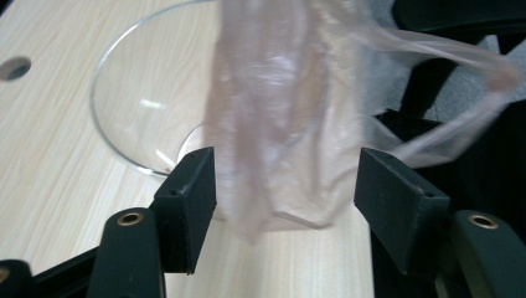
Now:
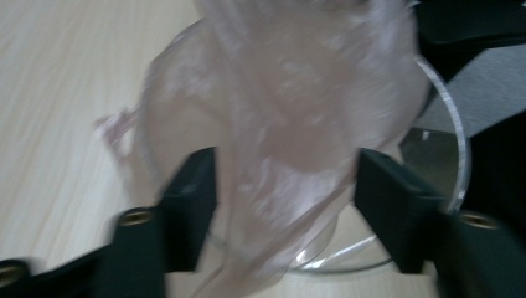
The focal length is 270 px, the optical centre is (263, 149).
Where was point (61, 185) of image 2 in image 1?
[77, 142]
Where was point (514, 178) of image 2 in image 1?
[479, 163]
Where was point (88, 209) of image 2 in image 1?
[94, 160]
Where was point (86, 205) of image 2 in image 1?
[92, 158]
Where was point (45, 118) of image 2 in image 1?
[72, 93]
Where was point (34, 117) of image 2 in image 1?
[65, 92]
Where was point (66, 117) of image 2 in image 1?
[87, 92]
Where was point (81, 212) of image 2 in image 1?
[88, 163]
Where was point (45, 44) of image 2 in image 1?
[79, 36]
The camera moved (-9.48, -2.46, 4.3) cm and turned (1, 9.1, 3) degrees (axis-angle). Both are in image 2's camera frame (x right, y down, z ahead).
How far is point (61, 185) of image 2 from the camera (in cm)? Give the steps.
In image 1: (77, 142)
Lens distortion: small
Without the rotation = (77, 142) rotated by (-1, -9.1, -3) degrees = (5, 158)
Shift in x = 5 - 61 = -56 px
Pixels from centre = 5 - 263 = -258 px
Depth = (focal length * move right - pixels from centre * move ahead) / shift = (270 * (-9.48) - (-258) * 4.3) / (-56) = (-2559.6 - (-1109.4)) / (-56) = -1450.2 / (-56) = 25.9 cm
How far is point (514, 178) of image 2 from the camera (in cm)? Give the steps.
In image 1: (479, 163)
Lens distortion: small
Without the rotation = (479, 163) rotated by (-1, -9.1, -3) degrees = (417, 157)
Shift in x = 417 - 514 = -97 px
Pixels from centre = 417 - 263 = 154 px
Depth = (focal length * move right - pixels from centre * move ahead) / shift = (270 * (-9.48) - 154 * 4.3) / (-97) = (-2559.6 - 662.2) / (-97) = -3221.8 / (-97) = 33.2 cm
